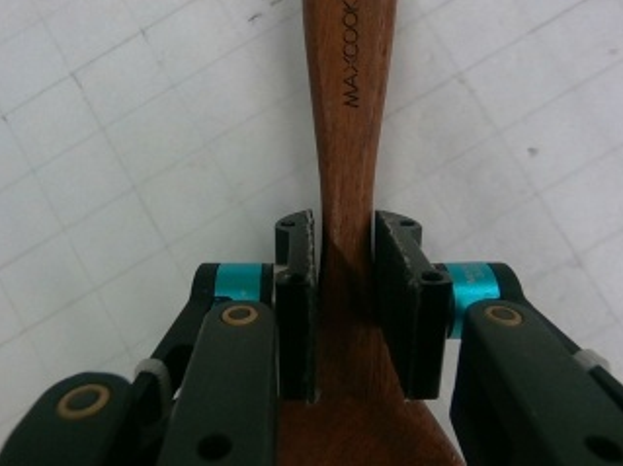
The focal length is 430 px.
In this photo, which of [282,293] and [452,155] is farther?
[452,155]

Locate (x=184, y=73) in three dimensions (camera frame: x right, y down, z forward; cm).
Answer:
(-3.7, -4.6, 12.1)

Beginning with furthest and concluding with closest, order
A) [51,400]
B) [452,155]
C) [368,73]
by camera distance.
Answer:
[452,155]
[368,73]
[51,400]

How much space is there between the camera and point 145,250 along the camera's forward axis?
0.389 feet

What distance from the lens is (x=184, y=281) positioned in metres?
0.118

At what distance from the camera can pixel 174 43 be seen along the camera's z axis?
0.121 metres

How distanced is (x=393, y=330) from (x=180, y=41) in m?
0.100

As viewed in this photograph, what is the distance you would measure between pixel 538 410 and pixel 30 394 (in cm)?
12.9

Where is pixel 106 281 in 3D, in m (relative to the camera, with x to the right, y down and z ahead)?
(-0.058, 0.014, 0.118)

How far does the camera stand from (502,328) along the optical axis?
6.3cm

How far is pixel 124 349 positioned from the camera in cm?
11.7

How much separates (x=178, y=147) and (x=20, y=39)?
5.9cm

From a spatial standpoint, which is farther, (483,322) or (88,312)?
(88,312)

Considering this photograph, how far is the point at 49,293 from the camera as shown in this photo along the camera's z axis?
0.389 ft

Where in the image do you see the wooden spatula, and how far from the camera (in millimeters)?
[348,145], 90 millimeters

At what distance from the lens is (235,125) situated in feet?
0.392

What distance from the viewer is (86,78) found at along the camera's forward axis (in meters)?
0.122

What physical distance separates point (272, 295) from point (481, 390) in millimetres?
36
